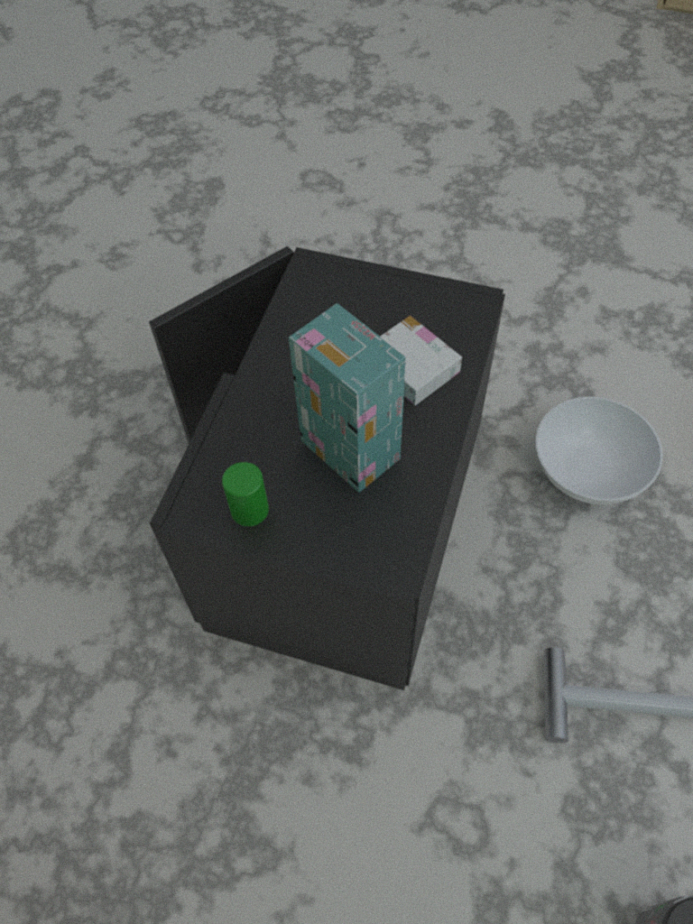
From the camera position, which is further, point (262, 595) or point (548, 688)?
point (548, 688)

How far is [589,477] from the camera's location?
120.1cm

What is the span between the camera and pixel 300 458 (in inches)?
35.74

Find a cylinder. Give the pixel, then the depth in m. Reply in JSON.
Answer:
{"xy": [245, 494], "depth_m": 0.812}

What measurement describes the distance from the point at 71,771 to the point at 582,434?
82.1 centimetres

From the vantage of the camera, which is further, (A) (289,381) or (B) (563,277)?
(B) (563,277)

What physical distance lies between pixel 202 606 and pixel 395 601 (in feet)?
0.967

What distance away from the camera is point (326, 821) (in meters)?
0.966

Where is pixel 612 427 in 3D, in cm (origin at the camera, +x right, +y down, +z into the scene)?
(38.6, -5.0, 122.1)

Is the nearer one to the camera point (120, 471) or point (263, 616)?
point (263, 616)

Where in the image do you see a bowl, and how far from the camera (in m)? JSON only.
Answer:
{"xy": [598, 450], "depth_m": 1.225}

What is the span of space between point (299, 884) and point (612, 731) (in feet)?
1.339

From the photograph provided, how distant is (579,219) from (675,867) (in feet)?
3.427

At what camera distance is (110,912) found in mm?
921

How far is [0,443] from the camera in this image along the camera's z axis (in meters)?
1.261

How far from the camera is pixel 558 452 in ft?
4.001

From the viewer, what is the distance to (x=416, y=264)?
4.730 feet

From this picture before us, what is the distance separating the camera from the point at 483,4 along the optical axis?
6.137 ft

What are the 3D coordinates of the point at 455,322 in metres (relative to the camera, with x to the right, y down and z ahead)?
(0.130, -0.167, 1.007)
